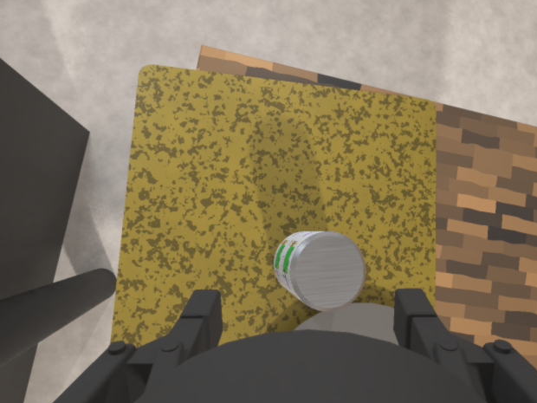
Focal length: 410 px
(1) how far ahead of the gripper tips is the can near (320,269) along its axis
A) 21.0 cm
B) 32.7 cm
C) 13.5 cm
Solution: A) 21.0 cm
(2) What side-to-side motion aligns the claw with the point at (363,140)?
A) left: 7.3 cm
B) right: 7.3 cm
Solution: B) right: 7.3 cm
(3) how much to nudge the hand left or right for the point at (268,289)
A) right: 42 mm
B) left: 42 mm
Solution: B) left: 42 mm
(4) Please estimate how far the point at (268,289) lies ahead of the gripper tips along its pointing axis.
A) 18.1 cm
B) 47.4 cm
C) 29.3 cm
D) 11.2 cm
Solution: C) 29.3 cm
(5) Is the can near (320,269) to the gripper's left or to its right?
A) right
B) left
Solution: A) right
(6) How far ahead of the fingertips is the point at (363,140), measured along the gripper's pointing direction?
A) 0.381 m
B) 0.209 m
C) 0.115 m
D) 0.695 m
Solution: A) 0.381 m
